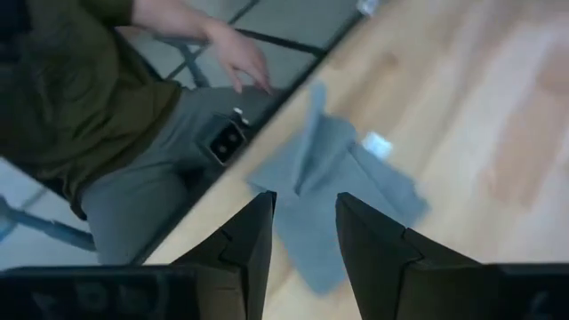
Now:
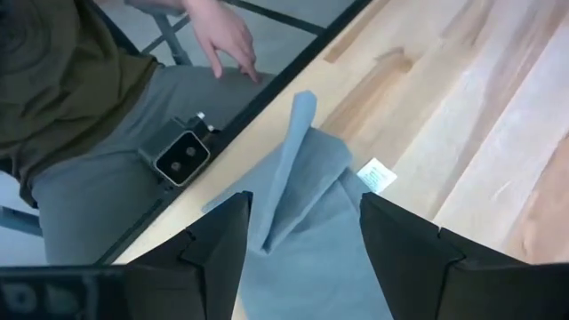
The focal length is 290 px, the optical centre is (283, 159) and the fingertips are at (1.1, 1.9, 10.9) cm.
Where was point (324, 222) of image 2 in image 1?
[337, 181]
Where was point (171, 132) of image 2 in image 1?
[218, 123]
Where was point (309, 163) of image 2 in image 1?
[324, 139]
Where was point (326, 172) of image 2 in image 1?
[338, 143]
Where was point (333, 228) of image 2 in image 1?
[346, 184]
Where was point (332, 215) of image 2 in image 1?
[344, 176]
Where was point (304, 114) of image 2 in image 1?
[317, 106]
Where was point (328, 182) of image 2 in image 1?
[340, 150]
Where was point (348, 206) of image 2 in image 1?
[356, 168]
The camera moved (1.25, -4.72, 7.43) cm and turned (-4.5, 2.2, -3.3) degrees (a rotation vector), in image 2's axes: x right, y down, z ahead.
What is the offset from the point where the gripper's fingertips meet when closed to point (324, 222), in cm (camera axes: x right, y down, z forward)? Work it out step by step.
In image 1: (337, 181)
Lens distortion: small
With the camera's turn undone = (337, 181) rotated by (4.5, -2.2, 3.3) degrees = (325, 161)
Shift in y = 161 - 222 = -61 px
Pixels from centre = 161 - 159 = 2 px
Depth = (focal length × move down - pixels from centre × move ahead) / shift = (290 × (-4.72) - 2 × 7.43) / (-61) = (-1368.8 - 14.86) / (-61) = -1383.66 / (-61) = 22.7 cm
Right of the camera = (x - centre x) × depth / focal length = (324 - 283) × 22.7 / 290 = 3.2 cm
Down from the camera = (y - centre y) × depth / focal length = (222 - 159) × 22.7 / 290 = 4.9 cm
Offset = (right, down, depth) - fingertips = (3.2, 4.9, 22.7) - (1.1, 1.9, 10.9) = (2.1, 3.0, 11.8) cm
Between the fingers? no
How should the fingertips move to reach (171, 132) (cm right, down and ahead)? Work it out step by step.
In image 1: (218, 123)
Lens distortion: small
With the camera's turn undone = (218, 123) rotated by (4.5, -2.2, 3.3) degrees = (208, 95)
Shift in x = 208 - 171 = 37 px
Pixels from centre = 208 - 283 = -75 px
Depth = (focal length × move right - pixels from centre × move ahead) / shift = (290 × 1.25 - (-75) × 7.43) / 37 = (362.5 - (-557.25)) / 37 = 919.75 / 37 = 24.9 cm
Right of the camera ≈ -9.7 cm
Down from the camera ≈ -2.2 cm
Offset = (right, down, depth) - fingertips = (-9.7, -2.2, 24.9) - (1.1, 1.9, 10.9) = (-10.8, -4.1, 14.0) cm
Between the fingers? no
